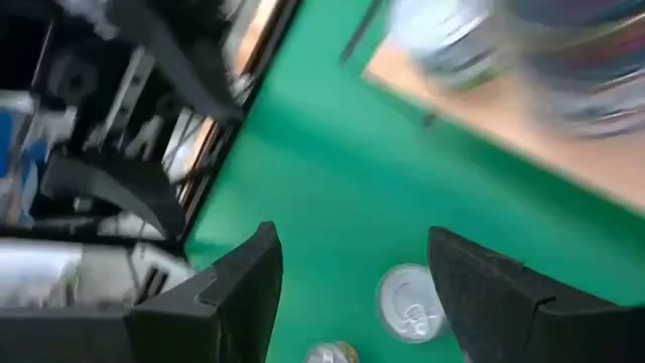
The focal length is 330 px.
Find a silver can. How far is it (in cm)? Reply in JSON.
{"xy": [411, 301], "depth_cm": 37.7}
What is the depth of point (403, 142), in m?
0.466
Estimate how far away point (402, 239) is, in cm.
43.5
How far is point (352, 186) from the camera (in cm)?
50.8
